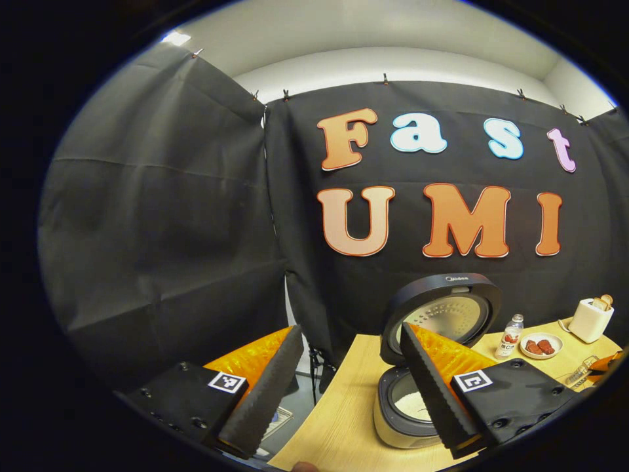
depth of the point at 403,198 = 74.4 centimeters
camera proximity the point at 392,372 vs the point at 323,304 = The point at 392,372
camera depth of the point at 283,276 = 101.8 centimeters
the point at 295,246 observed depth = 99.7 centimeters
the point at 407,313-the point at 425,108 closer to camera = The point at 407,313
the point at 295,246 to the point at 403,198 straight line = 54.8 centimeters
